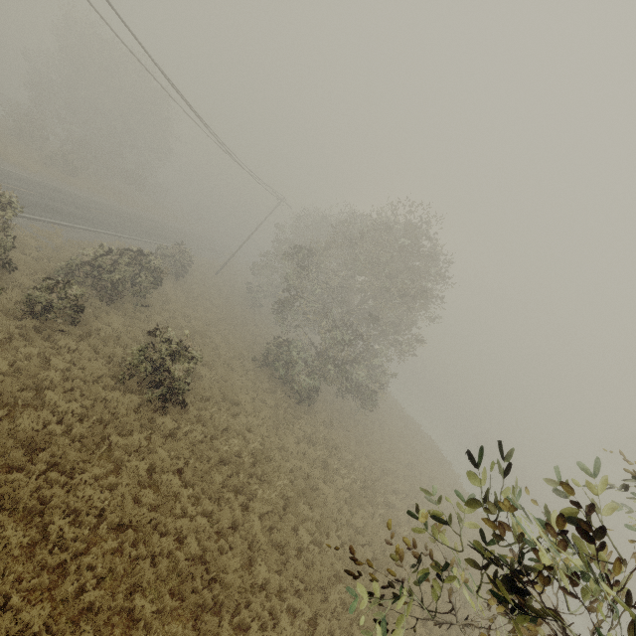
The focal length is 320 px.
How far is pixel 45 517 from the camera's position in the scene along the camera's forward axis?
7141mm

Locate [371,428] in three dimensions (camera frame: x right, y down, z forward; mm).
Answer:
(4229, 8814, 25297)

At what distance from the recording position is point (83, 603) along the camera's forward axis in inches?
257

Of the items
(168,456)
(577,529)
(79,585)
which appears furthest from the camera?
(168,456)

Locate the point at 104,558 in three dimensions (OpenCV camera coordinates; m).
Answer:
(-4.82, 5.44, 7.18)

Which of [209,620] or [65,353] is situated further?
[65,353]

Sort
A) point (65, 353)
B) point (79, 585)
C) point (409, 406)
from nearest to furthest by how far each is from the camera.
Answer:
point (79, 585) < point (65, 353) < point (409, 406)

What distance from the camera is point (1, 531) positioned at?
6191 mm

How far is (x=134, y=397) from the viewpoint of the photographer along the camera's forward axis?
11.7 metres

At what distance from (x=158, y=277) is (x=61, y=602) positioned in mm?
15330

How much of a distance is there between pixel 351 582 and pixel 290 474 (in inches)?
176

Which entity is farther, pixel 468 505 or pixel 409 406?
pixel 409 406

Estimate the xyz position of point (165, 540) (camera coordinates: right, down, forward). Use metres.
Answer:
(-3.96, 5.77, 8.27)

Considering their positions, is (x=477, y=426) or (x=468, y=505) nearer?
(x=468, y=505)

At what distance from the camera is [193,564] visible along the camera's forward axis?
8.57m

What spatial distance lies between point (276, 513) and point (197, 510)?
128 inches

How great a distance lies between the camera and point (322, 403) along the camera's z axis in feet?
78.9
